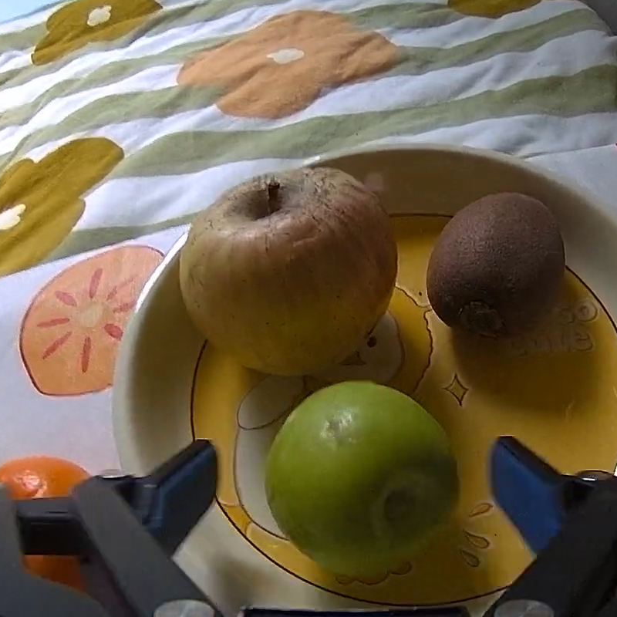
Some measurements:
If x runs from the photo's left edge rightward, is the big yellow-brown apple at (x=285, y=270)'s x minus the kiwi's x positive?
A: no B: yes
A
In a horizontally flipped copy of this image, which side of the kiwi would the green apple at (x=362, y=483) be on, right or left?
A: left B: right
B
With two side-by-side cameras at this spot, which would have the bigger pixel offset between views: the kiwi or the green apple at (x=362, y=483)?
A: the green apple B: the kiwi
A
Which thirds line could the cream plate at (x=141, y=369) reach without crossing the centre of the frame: left or right?
A: left B: right
A
Suppose the picture is rotated 270 degrees clockwise. Is the cream plate at (x=141, y=369) then in the top or bottom half?
A: top B: bottom
B
